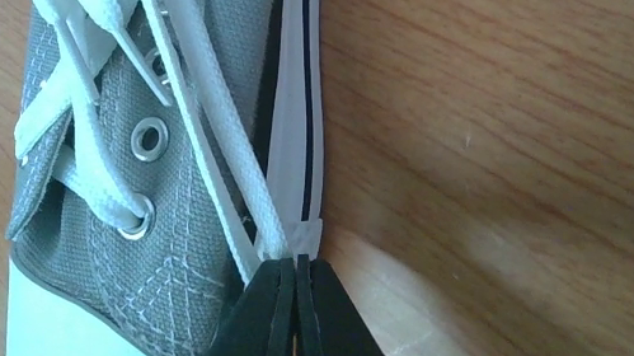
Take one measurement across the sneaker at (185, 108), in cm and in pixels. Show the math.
Real span ≈ 7.1 cm
Endpoints: (20, 108), (320, 108)
Span in the image = 320 - 20 = 300 px
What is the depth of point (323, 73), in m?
0.125
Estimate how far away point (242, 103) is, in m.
0.095
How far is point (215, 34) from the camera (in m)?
0.093
